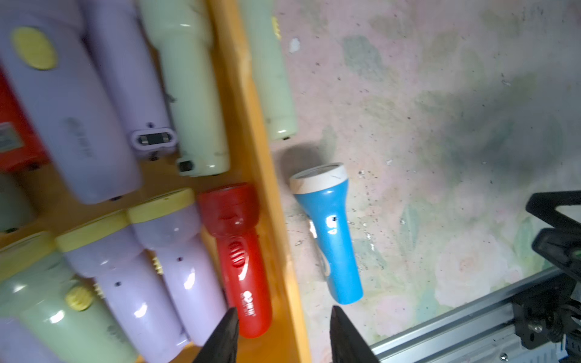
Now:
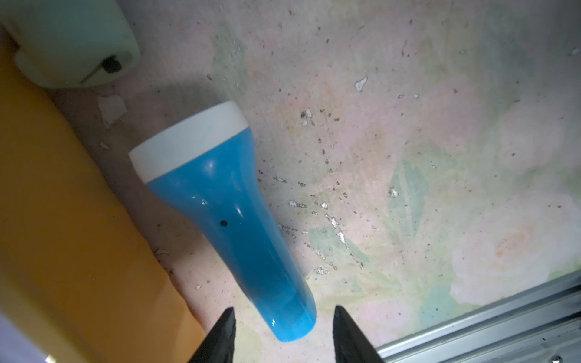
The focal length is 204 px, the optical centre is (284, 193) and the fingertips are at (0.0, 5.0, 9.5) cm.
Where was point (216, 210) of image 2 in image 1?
[326, 218]
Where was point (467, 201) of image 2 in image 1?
[441, 232]
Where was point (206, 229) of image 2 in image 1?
[318, 227]
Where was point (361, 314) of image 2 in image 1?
[379, 307]
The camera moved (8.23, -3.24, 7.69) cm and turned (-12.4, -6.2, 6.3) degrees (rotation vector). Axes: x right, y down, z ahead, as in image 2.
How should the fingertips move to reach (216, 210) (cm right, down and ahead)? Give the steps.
Match in image 1: (326, 218)
Lens distortion: small
Without the rotation = (326, 218) rotated by (12.4, 6.2, -6.3) degrees = (350, 168)
Disparity in x = 350 - 216 = 134 px
Pixels from centre = 350 - 284 = 66 px
Depth = (focal length · move right - pixels from centre · move ahead) / disparity = (204 · 8.23 - 66 · 7.69) / 134 = (1678.92 - 507.54) / 134 = 1171.38 / 134 = 8.7 cm
Right of the camera = (x - centre x) · depth / focal length = (216 - 284) · 8.7 / 204 = -2.9 cm
Down from the camera = (y - centre y) · depth / focal length = (210 - 193) · 8.7 / 204 = 0.7 cm
Offset = (right, down, depth) - fingertips = (-2.9, 0.7, 8.7) - (0.0, 5.0, 9.5) = (-2.9, -4.3, -0.8) cm
Between the fingers? no
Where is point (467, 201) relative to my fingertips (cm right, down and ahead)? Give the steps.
Match in image 1: (441, 232)
Lens distortion: small, but non-square pixels can throw off triangulation
Depth by eye ≈ 13.1 cm
Right of the camera = (x - centre x) · depth / focal length = (467 - 284) · 13.1 / 204 = 11.8 cm
Down from the camera = (y - centre y) · depth / focal length = (201 - 193) · 13.1 / 204 = 0.5 cm
Offset = (right, down, depth) - fingertips = (11.8, 0.5, 13.1) - (0.0, 5.0, 9.5) = (11.8, -4.5, 3.6) cm
Between the fingers? no
